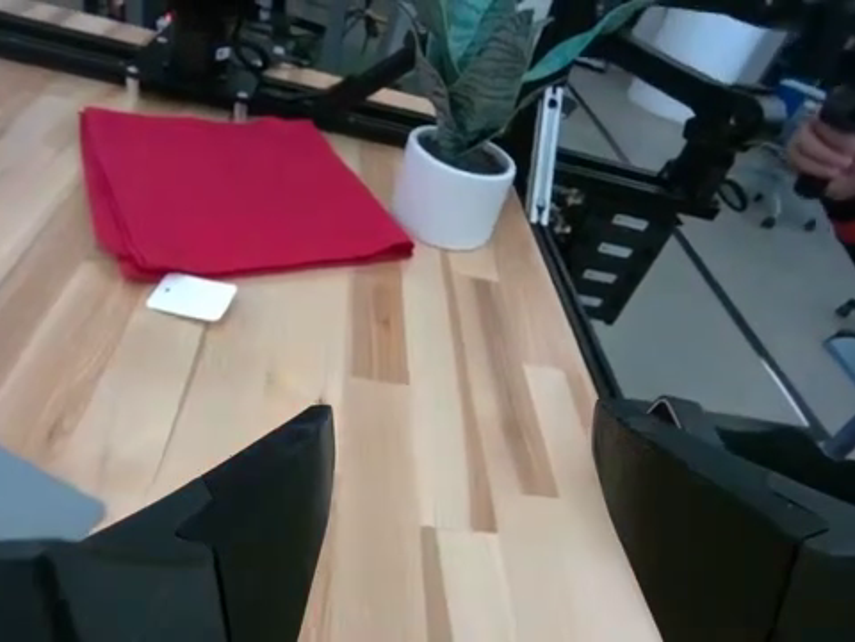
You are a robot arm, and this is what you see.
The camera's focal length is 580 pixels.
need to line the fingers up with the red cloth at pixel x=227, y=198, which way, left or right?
left
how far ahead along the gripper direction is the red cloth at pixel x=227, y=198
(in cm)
I'd say 37.4 centimeters.
